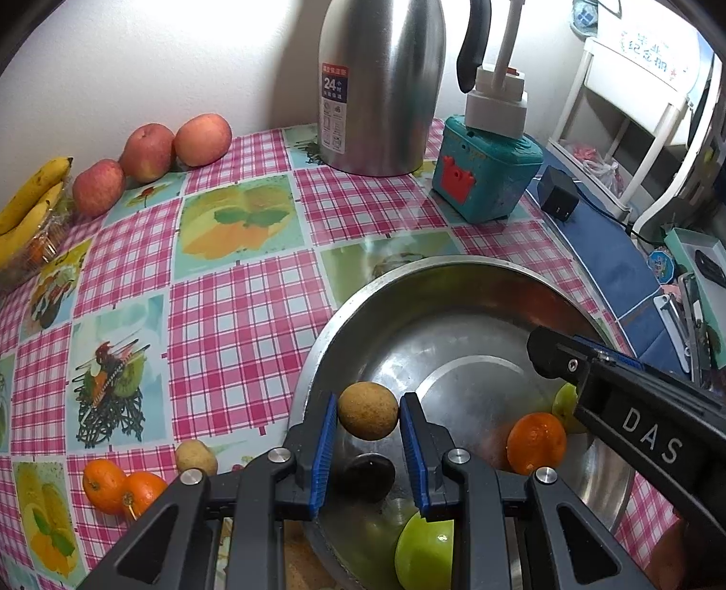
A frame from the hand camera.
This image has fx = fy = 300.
Query: Under 40 cm from the camera, the teal box at (489,177)?
Result: yes
Query: Under 7 cm from the camera, the small round brown fruit at (368,410)?
Result: no
Query: Under 10 cm from the camera, the surface at (349,70)?
Result: no
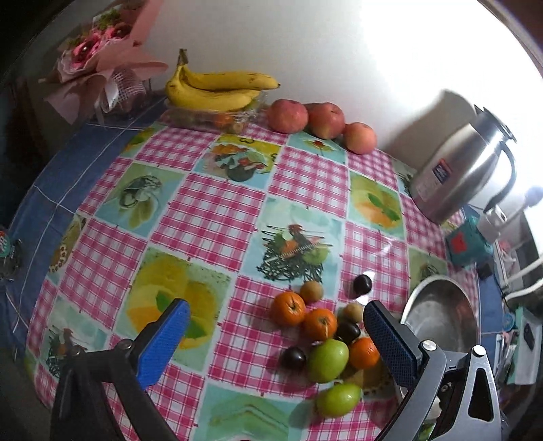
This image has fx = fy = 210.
Query: Under 16 cm from the camera, the empty steel bowl at (421,295)?
Result: no
Query: Under 60 cm from the camera, the surface at (198,145)?
Result: yes
Query: Under 60 cm from the camera, the surface at (199,176)?
Result: yes
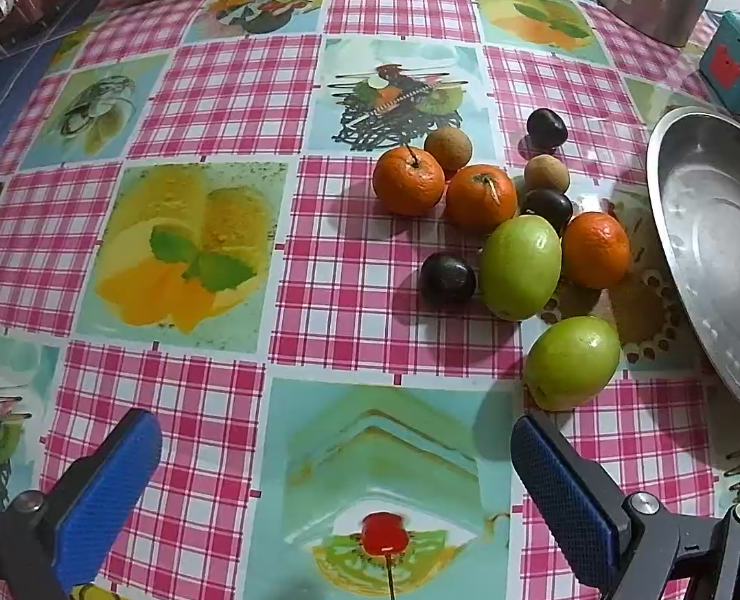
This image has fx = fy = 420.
Query: Under 41 cm from the camera, the surface at (257,296)?
Result: yes
Query: Under 20 cm from the camera, the surface at (148,79)?
Result: no
Query: Under 9.3 cm from the camera, the surface at (118,248)?
Result: no
